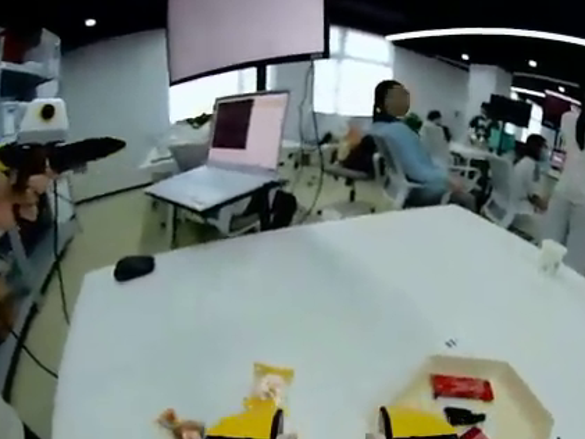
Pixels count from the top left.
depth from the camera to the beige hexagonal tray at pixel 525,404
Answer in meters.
0.217
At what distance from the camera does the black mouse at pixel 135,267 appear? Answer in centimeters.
54.8
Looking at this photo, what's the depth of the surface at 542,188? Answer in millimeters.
1589
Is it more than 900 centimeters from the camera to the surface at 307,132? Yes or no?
No.
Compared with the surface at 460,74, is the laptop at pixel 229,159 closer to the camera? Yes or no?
Yes.
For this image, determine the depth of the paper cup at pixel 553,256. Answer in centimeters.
50.4
